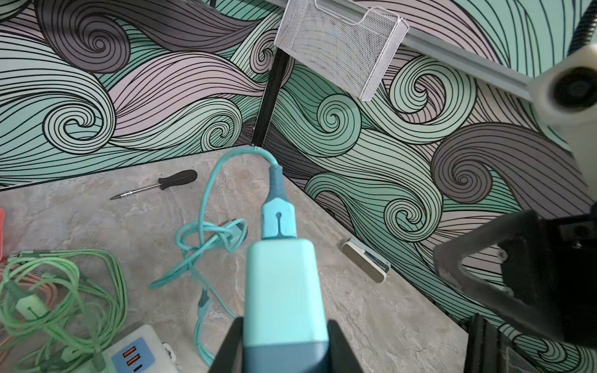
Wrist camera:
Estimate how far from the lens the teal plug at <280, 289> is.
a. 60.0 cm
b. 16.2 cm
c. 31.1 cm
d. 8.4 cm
d
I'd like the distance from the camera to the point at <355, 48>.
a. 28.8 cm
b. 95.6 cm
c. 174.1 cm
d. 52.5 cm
d
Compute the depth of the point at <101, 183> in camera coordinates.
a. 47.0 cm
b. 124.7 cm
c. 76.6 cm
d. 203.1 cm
a
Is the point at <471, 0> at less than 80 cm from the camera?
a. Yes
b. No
a
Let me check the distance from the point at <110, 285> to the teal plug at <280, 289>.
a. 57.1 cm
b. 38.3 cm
b
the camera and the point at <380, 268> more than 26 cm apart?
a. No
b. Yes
b
